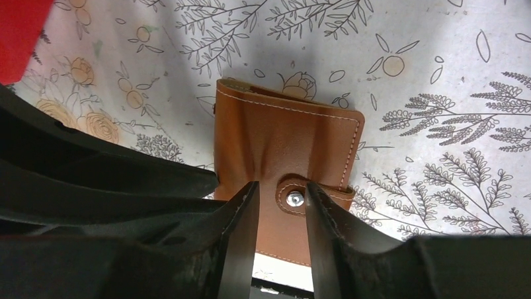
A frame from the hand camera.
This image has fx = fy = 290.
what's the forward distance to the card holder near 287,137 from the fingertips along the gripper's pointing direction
0.7 in
